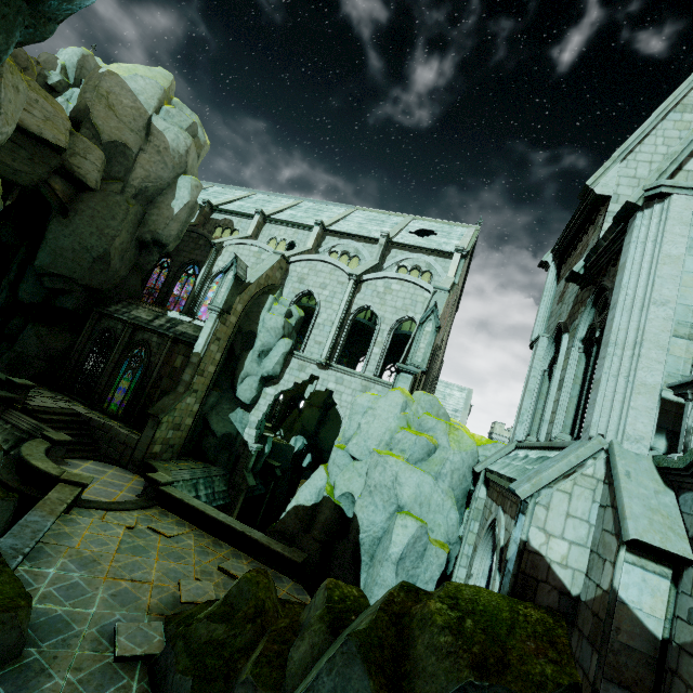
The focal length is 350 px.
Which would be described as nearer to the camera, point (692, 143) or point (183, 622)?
point (692, 143)

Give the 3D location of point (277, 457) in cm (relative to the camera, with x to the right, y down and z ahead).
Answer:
(-616, 995, 3106)

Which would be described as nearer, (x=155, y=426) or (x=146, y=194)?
(x=155, y=426)

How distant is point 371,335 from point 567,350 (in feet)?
96.1

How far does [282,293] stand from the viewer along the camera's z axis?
2508 cm

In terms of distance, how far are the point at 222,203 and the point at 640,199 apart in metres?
34.5

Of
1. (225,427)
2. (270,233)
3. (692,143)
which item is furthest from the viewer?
(270,233)

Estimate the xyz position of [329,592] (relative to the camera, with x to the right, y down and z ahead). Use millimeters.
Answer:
(-325, 4774, 6715)

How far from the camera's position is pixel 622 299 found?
6961 mm

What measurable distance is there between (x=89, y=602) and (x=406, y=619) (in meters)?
8.37

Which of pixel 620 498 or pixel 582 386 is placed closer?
pixel 620 498

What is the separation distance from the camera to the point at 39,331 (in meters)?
21.8

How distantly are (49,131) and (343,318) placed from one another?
1876cm

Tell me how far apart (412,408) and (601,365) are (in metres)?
9.13

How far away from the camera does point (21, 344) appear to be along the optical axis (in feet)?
70.5

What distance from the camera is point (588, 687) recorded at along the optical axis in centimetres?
488

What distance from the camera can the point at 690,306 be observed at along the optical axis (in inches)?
255

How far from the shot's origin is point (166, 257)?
94.7 feet

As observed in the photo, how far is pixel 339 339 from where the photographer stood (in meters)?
23.2

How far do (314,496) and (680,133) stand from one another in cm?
1843

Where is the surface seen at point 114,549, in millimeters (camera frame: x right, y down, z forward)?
(-7290, 6372, 10875)

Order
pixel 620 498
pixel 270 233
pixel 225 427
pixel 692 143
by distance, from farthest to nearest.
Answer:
pixel 270 233 > pixel 225 427 > pixel 692 143 > pixel 620 498

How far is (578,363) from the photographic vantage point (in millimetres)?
9461
